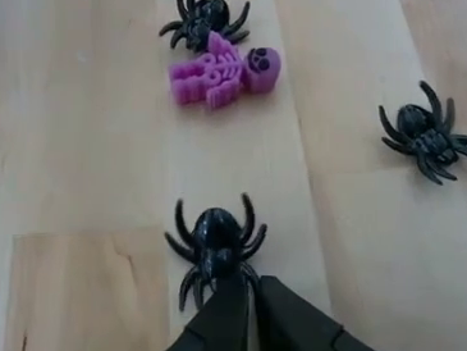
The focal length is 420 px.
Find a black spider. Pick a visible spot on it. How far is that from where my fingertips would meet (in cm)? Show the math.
Where the fingertips would meet: at (253, 295), depth ≈ 11.0 cm
Black spider: at (218, 251), depth ≈ 11.1 cm
Forward = object depth - fingertip depth = 11.1 - 11.0 = 0.1 cm
Right of the fingertips ≈ -0.9 cm
Down from the fingertips ≈ -1.1 cm
Distance = sqrt(forward^2 + right^2 + down^2) = sqrt(0.1^2 + (-0.9)^2 + (-1.1)^2) = 1.4 cm
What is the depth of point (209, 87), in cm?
12.7
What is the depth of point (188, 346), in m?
0.068
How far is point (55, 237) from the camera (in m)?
0.116
